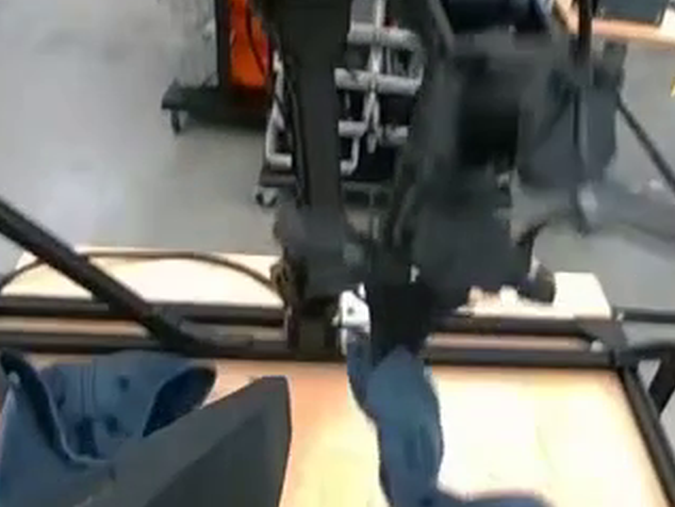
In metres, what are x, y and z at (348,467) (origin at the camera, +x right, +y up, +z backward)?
(0.012, -0.213, -0.677)

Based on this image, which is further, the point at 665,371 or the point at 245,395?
the point at 665,371

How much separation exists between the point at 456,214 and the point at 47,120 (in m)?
3.00

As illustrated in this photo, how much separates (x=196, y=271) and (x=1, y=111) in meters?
2.56

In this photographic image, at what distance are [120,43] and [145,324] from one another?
10.874ft

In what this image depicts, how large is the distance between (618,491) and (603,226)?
90.90 inches

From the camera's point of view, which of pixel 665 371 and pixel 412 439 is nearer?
pixel 412 439

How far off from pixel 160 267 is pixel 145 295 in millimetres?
58

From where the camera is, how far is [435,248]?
38.2 cm

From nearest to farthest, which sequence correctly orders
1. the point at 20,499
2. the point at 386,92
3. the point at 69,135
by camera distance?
the point at 20,499
the point at 386,92
the point at 69,135

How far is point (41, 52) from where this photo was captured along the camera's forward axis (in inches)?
141.32

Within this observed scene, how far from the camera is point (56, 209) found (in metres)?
2.55

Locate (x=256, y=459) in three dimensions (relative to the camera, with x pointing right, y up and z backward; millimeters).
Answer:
(-10, -27, -91)

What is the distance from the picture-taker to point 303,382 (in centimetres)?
76.8

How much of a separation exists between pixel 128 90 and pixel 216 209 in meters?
1.05

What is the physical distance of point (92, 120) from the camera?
3.07 m

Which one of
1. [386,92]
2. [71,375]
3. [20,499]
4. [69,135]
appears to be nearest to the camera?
[20,499]

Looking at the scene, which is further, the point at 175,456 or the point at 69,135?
the point at 69,135

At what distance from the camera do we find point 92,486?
7.2cm

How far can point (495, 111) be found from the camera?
0.35m

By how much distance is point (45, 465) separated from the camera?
0.63m

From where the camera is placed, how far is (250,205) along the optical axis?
2623 millimetres

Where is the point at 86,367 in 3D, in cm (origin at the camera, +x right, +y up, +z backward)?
(-24.9, -11.6, -72.5)
